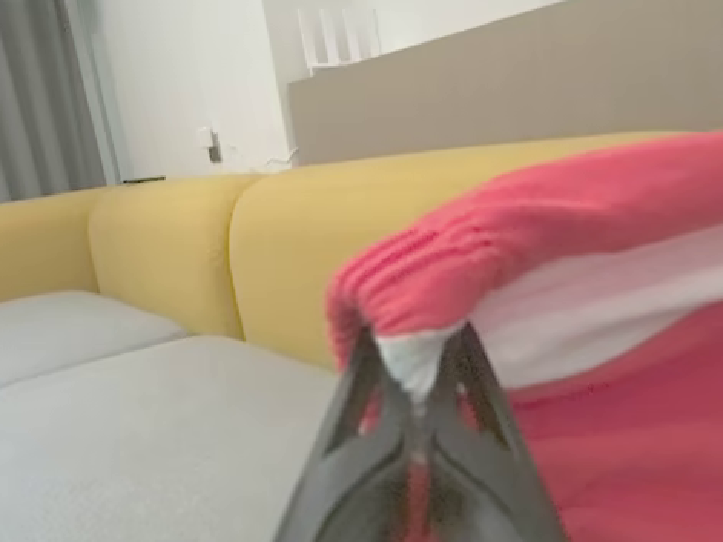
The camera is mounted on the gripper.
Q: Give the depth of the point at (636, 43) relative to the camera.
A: 3.5 ft
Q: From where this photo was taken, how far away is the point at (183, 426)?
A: 3.4 ft
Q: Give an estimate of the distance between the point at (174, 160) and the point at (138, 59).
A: 1.3 ft
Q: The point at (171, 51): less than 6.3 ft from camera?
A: no
